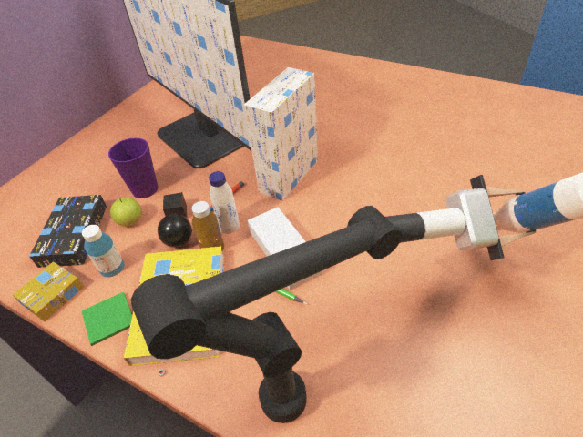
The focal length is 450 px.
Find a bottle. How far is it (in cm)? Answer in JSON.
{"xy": [102, 251], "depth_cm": 80.5}
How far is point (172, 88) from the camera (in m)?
1.133
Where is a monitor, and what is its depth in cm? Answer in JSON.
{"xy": [196, 73], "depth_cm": 97.1}
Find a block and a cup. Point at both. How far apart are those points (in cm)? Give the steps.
Block: pixel (174, 204), depth ≈ 92.4 cm
Cup: pixel (135, 168), depth ≈ 93.5 cm
Gap in the image plane ≈ 11.3 cm
Depth gap = 93.5 − 92.4 = 1.1 cm
Distance = √(gap in the image plane² + depth gap²) = √(11.3² + 1.1²) = 11.4 cm
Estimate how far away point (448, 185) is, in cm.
96.0
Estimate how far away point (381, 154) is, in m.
1.051
